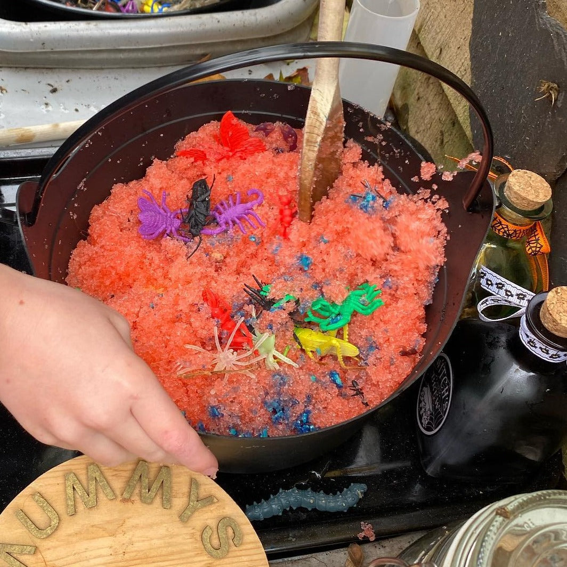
how long is the green plastic bug toy at (x=346, y=308) actually, not in the image
a: 91 millimeters
b: 186 millimeters
c: 45 millimeters
d: 378 millimeters
Answer: c: 45 millimeters
Find the distance between the yellow plastic grasshopper toy at (x=324, y=345) and the camera.
a: 668 millimeters
b: 413 millimeters
Answer: b: 413 millimeters
To pick up the purple plastic scorpion toy at (x=236, y=213), how wide is it across?
a: 24 millimeters
b: 11 millimeters
c: 52 millimeters
d: 114 millimeters
Answer: a: 24 millimeters
How much jaw opening does the yellow plastic grasshopper toy at (x=324, y=345) require?
a: 16 millimeters
b: 32 millimeters
Answer: a: 16 millimeters
